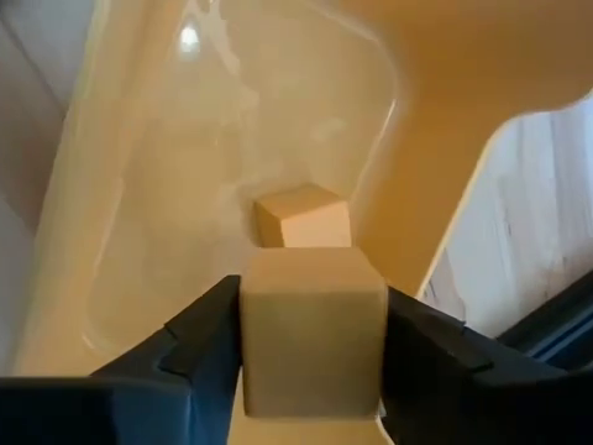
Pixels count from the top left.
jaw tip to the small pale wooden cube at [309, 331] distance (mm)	27
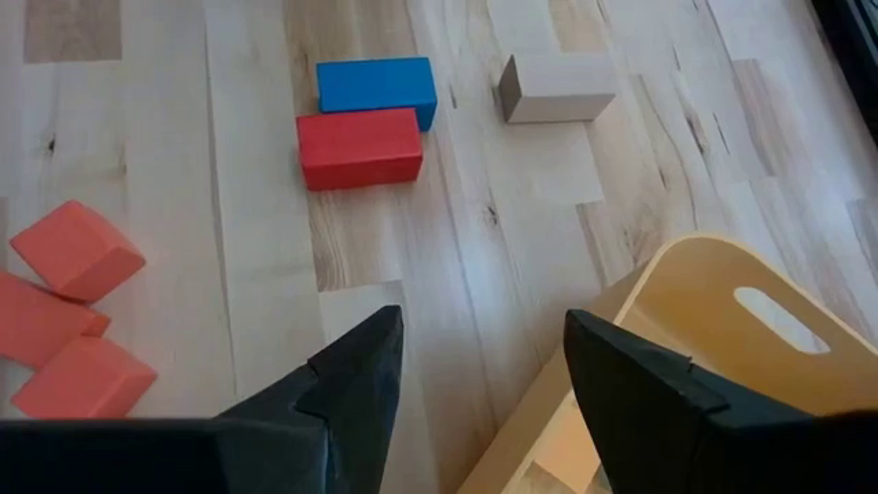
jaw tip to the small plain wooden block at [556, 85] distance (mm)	188
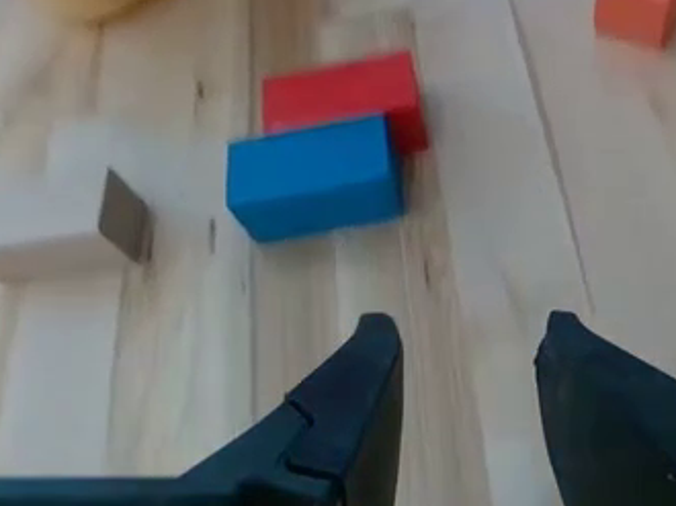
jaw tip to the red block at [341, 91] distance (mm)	165
